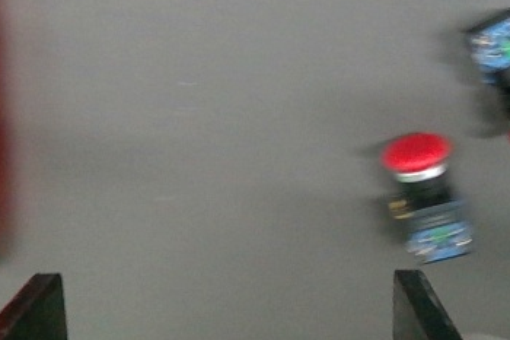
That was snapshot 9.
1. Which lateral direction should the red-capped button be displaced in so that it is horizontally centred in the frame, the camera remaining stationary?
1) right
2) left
2
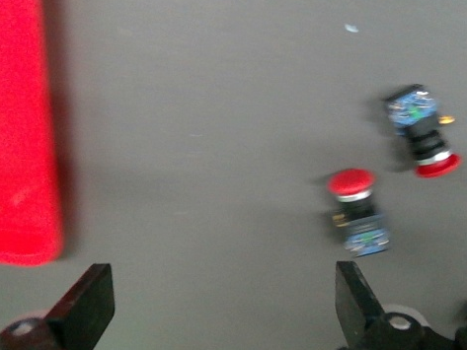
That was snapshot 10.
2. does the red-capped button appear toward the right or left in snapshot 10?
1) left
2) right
2
